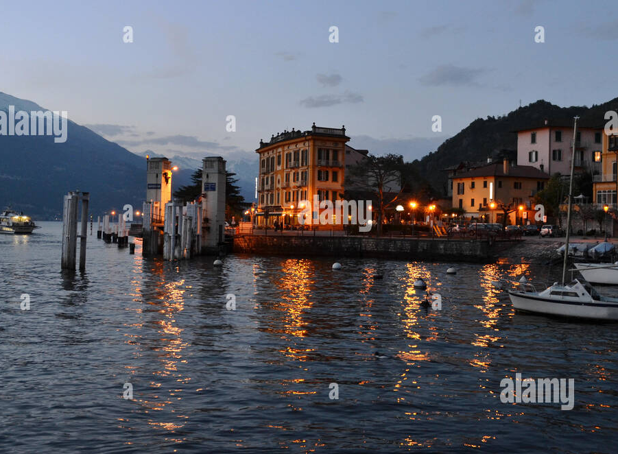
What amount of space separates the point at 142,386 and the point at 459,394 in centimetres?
781

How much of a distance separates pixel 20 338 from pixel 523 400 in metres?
16.9

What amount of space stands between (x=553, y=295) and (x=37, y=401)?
2159 cm

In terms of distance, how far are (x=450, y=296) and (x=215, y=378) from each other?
2386 centimetres

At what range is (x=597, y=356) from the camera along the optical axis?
20.9m

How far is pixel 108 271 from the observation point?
52668 millimetres

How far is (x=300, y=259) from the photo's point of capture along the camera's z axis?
72.8 meters

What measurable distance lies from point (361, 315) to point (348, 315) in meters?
0.58

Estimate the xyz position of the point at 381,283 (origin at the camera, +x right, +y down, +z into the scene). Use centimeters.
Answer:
(511, 398, 4627)

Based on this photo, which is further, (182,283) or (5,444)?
(182,283)

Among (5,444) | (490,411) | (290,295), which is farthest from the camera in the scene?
(290,295)

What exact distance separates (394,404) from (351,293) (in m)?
24.9

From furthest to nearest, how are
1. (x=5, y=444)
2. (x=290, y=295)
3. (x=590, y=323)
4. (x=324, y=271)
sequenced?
(x=324, y=271) → (x=290, y=295) → (x=590, y=323) → (x=5, y=444)

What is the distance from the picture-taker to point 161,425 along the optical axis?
13182 mm

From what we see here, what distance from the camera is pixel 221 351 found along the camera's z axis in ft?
69.6

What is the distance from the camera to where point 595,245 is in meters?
63.2

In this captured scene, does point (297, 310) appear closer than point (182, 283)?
Yes

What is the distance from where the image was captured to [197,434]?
12.7 m

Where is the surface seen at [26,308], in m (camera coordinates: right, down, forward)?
(-12.95, 3.78, 30.84)

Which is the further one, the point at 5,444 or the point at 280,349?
the point at 280,349

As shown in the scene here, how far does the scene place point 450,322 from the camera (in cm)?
2836

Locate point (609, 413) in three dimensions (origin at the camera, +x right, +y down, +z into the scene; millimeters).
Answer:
(6673, 4153, 14366)

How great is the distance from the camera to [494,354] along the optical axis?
832 inches
